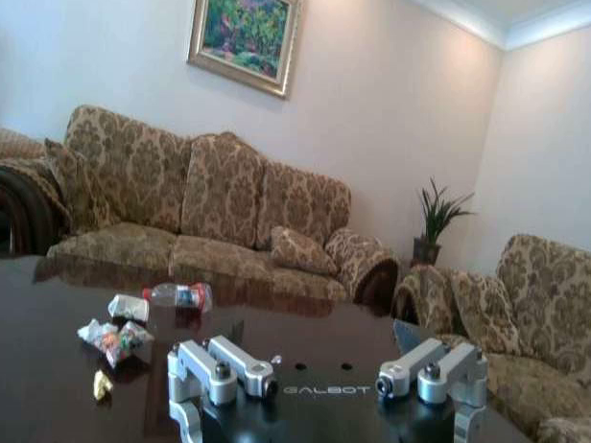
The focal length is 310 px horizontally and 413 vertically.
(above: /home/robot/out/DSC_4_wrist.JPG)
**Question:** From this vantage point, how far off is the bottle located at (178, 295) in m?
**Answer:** 1.08

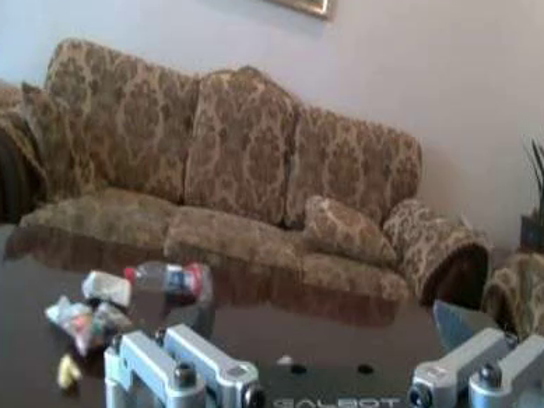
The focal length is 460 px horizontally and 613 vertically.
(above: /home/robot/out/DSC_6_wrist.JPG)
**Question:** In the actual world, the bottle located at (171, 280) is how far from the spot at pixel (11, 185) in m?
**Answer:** 1.01

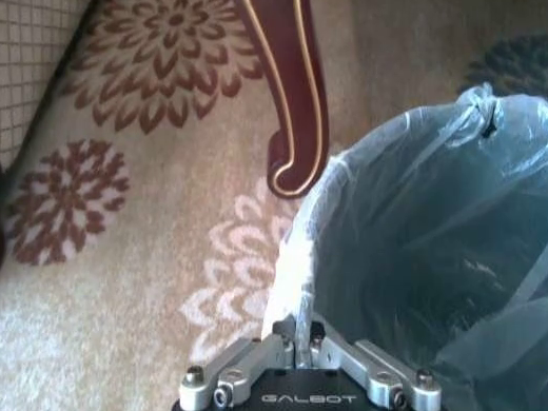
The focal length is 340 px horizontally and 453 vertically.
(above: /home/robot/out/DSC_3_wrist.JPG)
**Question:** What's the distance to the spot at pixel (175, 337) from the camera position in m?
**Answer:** 0.53

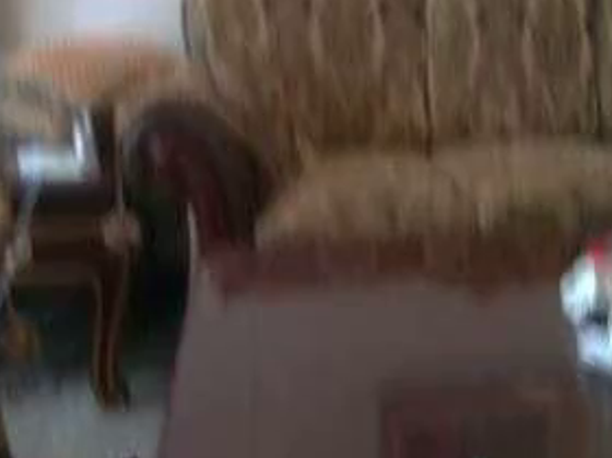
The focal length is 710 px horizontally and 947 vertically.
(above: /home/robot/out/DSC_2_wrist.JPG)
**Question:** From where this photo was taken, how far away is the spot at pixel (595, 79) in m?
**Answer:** 2.36

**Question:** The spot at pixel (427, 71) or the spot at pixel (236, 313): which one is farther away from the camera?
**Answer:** spot at pixel (427, 71)

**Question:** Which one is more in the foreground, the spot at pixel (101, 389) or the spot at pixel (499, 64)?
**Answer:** spot at pixel (101, 389)

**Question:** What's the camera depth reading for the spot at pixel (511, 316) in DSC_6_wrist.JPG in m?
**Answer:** 1.88

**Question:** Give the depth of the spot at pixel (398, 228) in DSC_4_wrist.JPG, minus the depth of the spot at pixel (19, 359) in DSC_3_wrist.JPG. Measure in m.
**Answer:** 2.69

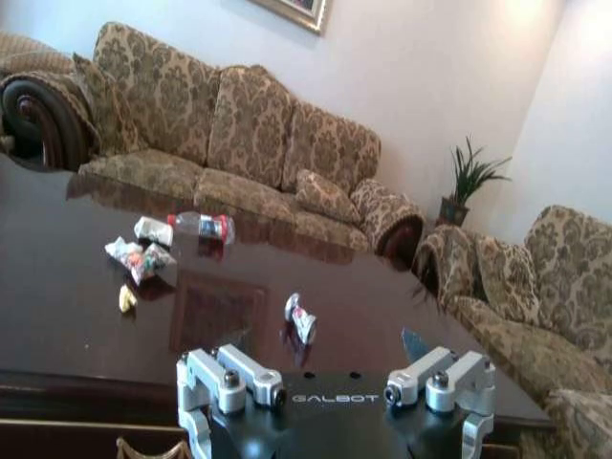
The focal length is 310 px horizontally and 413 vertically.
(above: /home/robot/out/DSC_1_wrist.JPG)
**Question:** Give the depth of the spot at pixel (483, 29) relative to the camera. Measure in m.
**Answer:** 2.90

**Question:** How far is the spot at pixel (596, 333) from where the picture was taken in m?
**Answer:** 1.65

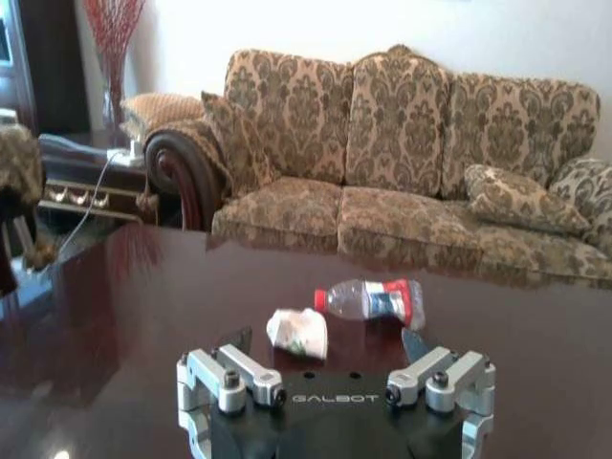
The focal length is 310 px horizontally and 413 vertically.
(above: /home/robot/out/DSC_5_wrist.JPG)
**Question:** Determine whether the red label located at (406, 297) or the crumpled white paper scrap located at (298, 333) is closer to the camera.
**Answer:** crumpled white paper scrap

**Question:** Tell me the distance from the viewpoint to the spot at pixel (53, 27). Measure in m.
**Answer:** 2.01

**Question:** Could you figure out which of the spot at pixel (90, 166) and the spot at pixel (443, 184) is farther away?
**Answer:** spot at pixel (443, 184)

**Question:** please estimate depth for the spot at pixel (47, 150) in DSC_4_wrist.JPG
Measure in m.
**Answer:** 1.60

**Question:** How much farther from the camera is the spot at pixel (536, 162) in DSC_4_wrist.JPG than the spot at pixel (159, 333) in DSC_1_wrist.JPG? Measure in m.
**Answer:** 2.22

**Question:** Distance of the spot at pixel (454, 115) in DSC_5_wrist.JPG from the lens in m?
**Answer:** 1.78

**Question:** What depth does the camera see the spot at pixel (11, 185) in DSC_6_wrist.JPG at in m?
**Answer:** 1.86

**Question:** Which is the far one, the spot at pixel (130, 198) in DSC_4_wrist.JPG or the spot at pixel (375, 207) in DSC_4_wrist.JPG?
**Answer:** spot at pixel (375, 207) in DSC_4_wrist.JPG

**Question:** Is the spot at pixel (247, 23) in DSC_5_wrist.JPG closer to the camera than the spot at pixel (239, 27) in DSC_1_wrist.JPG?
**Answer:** yes

